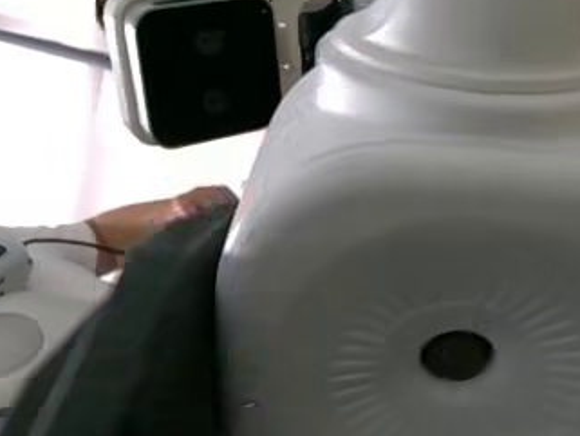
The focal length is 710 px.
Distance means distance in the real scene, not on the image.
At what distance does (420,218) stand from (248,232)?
18mm

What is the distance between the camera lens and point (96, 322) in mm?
73

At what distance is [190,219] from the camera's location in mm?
90

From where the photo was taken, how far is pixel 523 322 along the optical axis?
0.251ft

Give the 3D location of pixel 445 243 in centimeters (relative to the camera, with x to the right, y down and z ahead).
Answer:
(1.6, 0.3, 7.2)

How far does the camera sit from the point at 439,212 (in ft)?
0.23

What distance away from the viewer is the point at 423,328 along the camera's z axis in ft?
0.26

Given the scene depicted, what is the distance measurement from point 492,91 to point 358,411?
0.04 meters

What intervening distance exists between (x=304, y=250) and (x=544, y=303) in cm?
2.7

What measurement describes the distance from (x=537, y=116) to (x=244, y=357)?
0.04m

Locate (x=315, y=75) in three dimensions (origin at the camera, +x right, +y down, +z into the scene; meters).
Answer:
(0.003, -0.018, 0.090)

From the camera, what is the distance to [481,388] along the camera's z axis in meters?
0.08

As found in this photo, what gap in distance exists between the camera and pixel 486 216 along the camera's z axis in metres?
0.07

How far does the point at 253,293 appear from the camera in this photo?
0.248 feet

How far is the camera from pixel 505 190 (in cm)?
6.8

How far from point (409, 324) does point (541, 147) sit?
0.079 ft

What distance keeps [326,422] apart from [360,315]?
15mm

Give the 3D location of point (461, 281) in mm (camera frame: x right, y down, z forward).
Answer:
(18, 7, 74)
